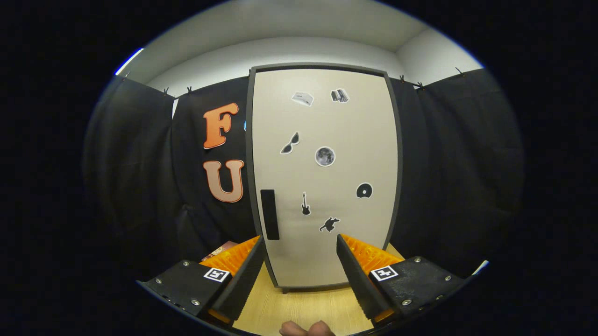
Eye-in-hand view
<question>Not the pixel distance, the real one: how far is the point at column 366, row 143 from the point at column 307, row 130 (cm)? Roughly is fine. Number only.</question>
<answer>15</answer>
<question>How far does the point at column 420, row 145 lie from the point of view of this shot (cm)? Roughly is fine. Number only.</question>
<answer>94</answer>
<question>Find the depth of the point at column 381, row 137. Answer in cm. Roughly is fine. Number only.</question>
<answer>35</answer>
<question>How far is the point at column 268, row 74 from where the picture was taken (cm)? Roughly is fine. Number only.</question>
<answer>33</answer>
<question>How far from the camera would you say the point at column 362, row 101 is (cm)? Roughly is fine. Number only.</question>
<answer>34</answer>
<question>Need depth of the point at column 307, row 130 from the camera. Answer in cm. Roughly is fine. Number only.</question>
<answer>35</answer>
<question>Guess how far the point at column 336, row 179 is from the lens. Answer in cm. Roughly is fine. Number only.</question>
<answer>37</answer>
